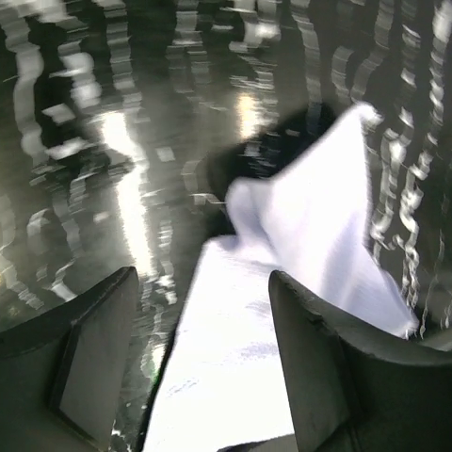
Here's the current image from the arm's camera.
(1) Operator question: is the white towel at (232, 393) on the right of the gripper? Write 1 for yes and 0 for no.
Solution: 1
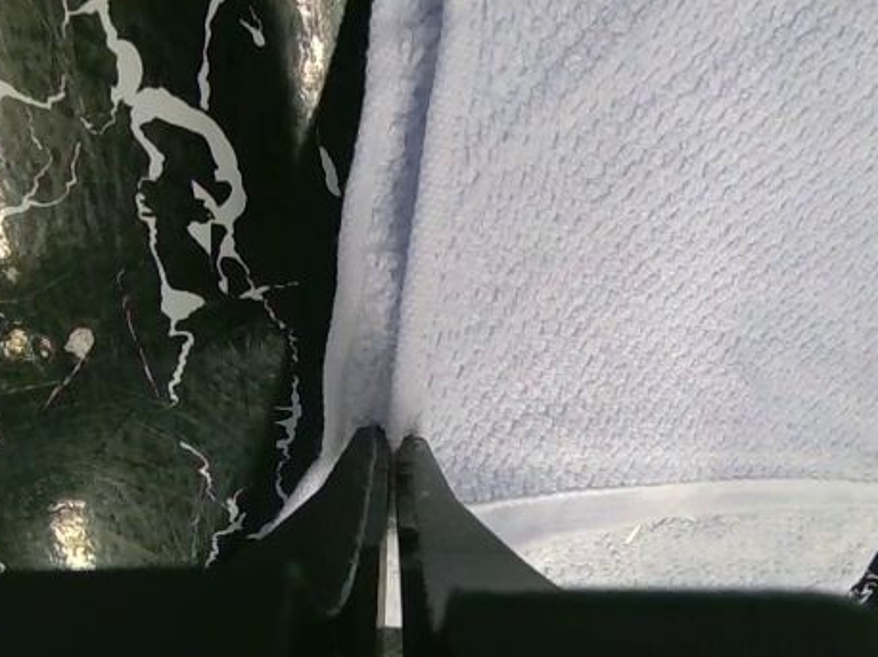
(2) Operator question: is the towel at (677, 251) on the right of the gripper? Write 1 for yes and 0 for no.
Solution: 1
